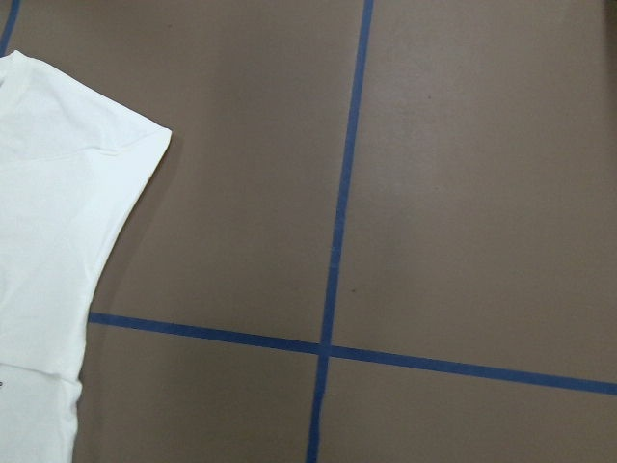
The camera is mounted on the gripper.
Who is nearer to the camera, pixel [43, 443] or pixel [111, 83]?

pixel [43, 443]

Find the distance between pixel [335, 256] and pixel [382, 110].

159 millimetres

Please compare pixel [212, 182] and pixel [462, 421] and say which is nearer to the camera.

pixel [462, 421]

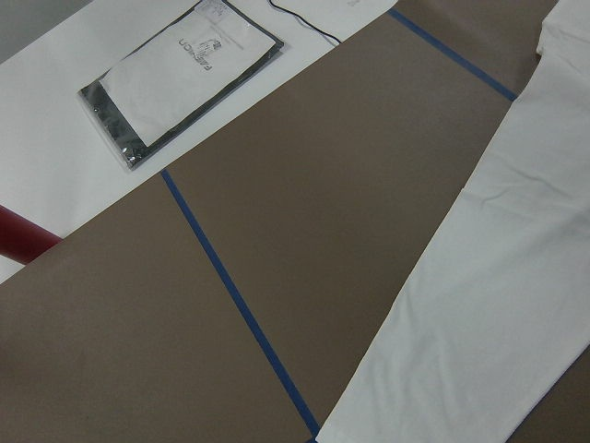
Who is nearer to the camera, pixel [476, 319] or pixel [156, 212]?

pixel [476, 319]

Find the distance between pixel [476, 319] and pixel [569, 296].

92 millimetres

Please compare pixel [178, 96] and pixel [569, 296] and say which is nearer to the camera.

pixel [569, 296]

